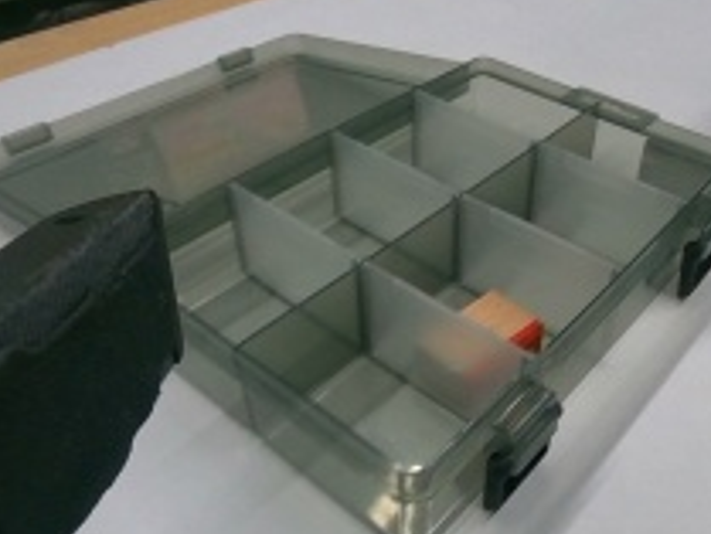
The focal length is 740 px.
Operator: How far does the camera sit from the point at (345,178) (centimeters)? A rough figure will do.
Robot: ~30cm
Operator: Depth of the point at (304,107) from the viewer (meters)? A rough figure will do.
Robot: ~0.39m
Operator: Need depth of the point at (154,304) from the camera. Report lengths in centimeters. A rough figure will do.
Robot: ~9cm
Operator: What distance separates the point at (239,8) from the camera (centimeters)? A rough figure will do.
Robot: ~52cm
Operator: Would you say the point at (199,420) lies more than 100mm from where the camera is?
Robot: yes
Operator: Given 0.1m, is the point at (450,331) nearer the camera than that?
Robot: no
